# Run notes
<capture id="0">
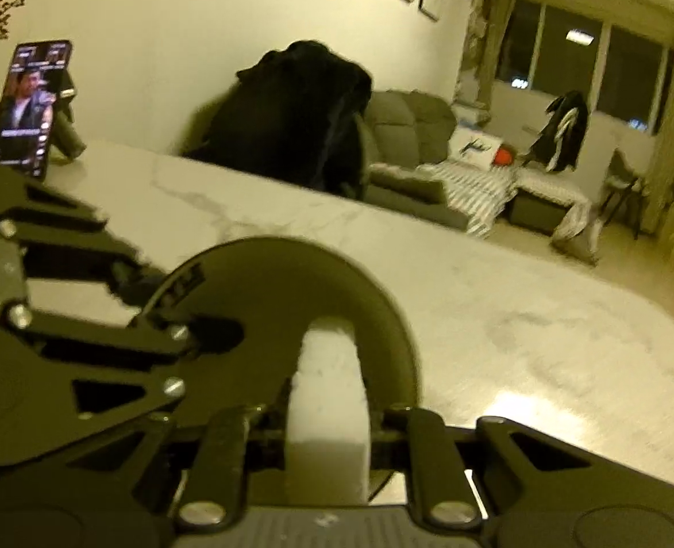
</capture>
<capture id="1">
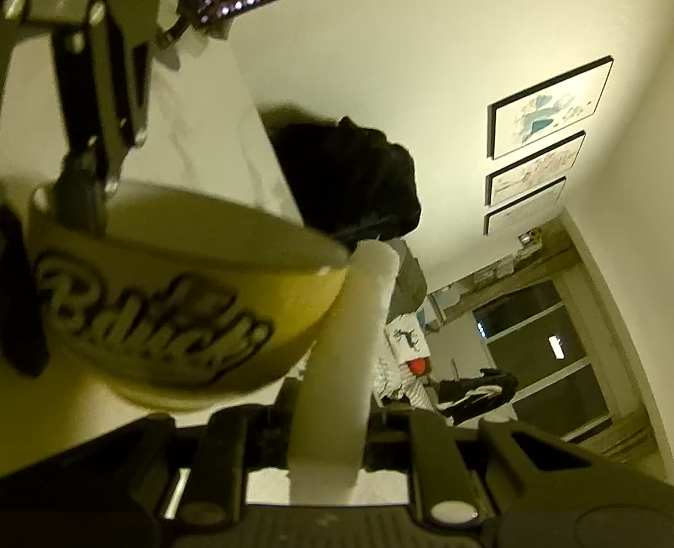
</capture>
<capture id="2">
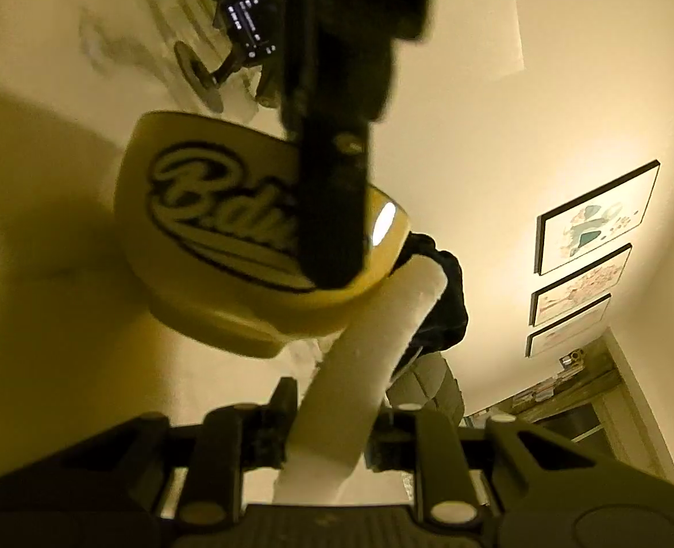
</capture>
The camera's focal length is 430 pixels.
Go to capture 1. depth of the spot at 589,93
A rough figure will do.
189 cm

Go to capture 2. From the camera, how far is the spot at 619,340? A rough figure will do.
380 cm

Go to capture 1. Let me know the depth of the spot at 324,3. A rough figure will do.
96 cm

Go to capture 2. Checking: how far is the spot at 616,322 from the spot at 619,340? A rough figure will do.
20 cm

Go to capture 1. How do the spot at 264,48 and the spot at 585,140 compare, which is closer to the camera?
the spot at 264,48

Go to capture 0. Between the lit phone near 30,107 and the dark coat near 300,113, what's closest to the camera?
the lit phone

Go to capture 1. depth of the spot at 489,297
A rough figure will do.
570 cm

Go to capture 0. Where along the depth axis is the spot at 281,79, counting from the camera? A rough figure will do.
115 cm

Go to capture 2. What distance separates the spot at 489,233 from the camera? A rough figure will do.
174 cm

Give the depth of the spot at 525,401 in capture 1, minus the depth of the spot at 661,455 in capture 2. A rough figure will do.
220 cm

